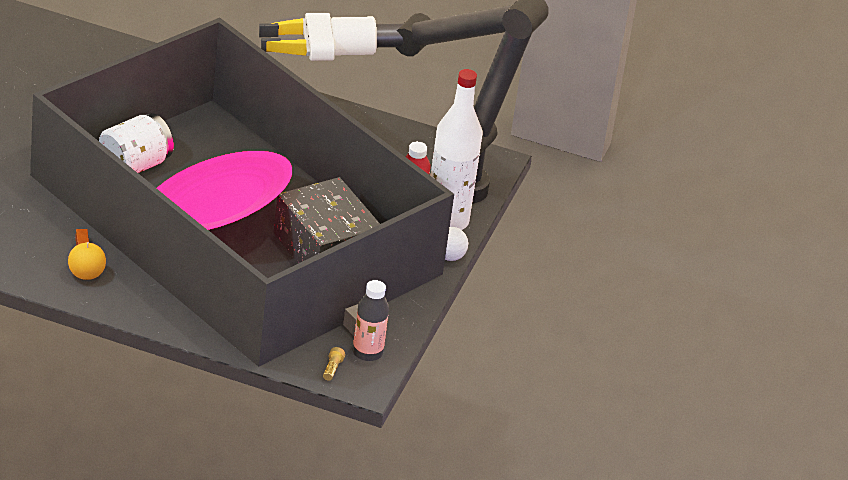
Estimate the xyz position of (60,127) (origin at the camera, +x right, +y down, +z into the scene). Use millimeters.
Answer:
(-598, -185, 4984)

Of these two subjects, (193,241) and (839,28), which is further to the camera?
(839,28)

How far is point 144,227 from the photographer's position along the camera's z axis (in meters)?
4.901

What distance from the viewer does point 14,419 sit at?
5729 millimetres

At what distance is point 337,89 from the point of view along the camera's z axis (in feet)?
21.887

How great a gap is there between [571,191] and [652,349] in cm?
52.0

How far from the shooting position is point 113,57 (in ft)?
17.738

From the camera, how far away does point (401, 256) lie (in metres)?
4.913

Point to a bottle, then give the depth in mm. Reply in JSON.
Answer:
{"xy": [371, 323], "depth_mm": 4788}

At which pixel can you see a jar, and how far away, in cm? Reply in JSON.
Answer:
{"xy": [140, 141], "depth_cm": 509.0}

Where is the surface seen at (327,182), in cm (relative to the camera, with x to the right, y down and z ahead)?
(-16.1, -9.6, 504.6)

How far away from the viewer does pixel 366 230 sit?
495.7 centimetres

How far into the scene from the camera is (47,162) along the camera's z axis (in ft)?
16.592

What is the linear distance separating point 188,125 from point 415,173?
0.507 metres

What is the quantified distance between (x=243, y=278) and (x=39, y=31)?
0.926 meters

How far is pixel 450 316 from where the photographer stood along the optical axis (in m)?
6.105

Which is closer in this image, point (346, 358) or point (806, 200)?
point (346, 358)

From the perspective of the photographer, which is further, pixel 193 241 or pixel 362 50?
pixel 362 50

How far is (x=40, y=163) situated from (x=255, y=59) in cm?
41.3
